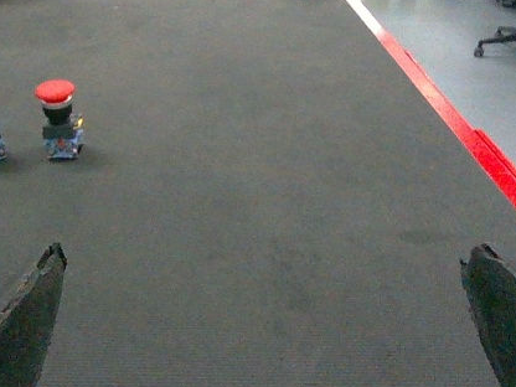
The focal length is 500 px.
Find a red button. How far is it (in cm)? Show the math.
Position in the image: (56, 91)
Edge pixels: (35, 91), (75, 91)
Size in pixels = 75 - 35 = 40 px
Physical size: about 3.9 cm
Distance = focal length * physical size / size in pixels = 500 * 3.9 / 40 = 48.8 cm
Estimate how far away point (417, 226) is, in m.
0.44
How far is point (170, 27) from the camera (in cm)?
92.2
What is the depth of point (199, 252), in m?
0.41
